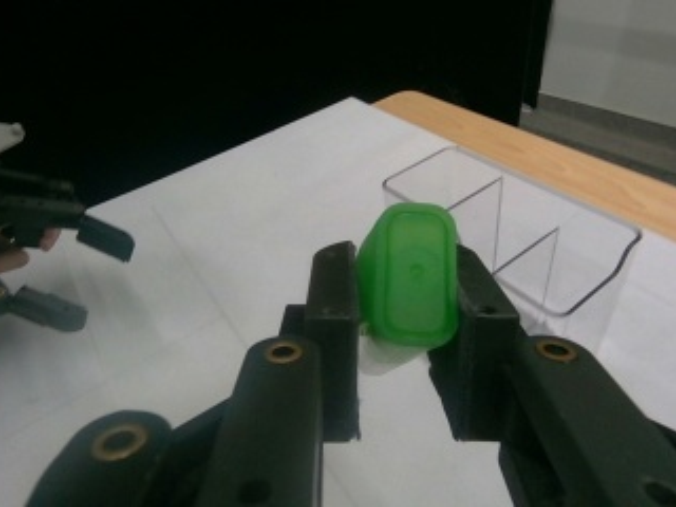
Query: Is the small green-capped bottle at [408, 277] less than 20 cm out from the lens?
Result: Yes.
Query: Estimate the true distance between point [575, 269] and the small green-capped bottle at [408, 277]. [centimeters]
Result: 21.1
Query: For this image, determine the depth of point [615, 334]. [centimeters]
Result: 28.5
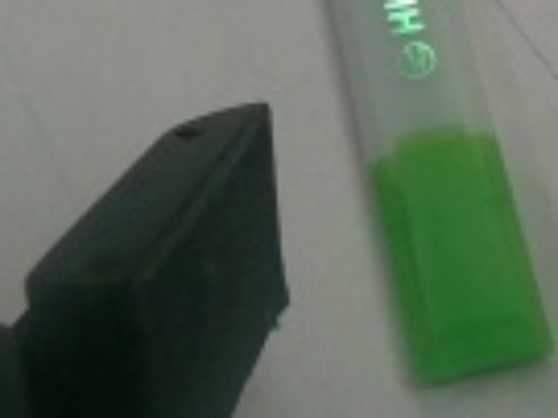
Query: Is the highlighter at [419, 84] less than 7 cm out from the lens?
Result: No.
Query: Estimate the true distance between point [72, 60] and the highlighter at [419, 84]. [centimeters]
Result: 7.6
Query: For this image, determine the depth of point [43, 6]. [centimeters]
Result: 20.3
